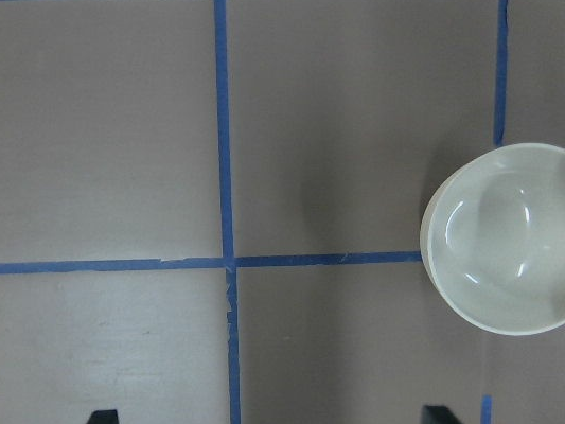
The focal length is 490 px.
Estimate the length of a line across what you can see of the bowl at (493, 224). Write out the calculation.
Real size: about 14.2 cm
Edges: (492, 151), (492, 331)
Apparent size = 331 - 151 = 180 px
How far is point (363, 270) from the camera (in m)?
0.449
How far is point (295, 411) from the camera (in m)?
0.463
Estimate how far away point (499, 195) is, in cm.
44.3
